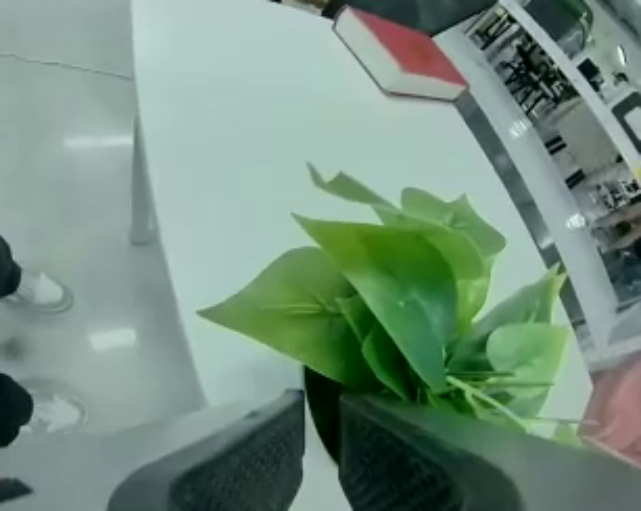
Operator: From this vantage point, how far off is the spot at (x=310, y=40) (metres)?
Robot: ~0.422 m
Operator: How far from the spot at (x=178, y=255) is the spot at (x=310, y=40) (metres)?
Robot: ~0.404 m
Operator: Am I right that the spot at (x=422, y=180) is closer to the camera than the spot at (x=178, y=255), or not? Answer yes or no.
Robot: No
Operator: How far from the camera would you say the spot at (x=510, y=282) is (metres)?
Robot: ~0.435 m
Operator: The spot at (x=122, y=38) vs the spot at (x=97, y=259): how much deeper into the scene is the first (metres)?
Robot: ~0.337 m
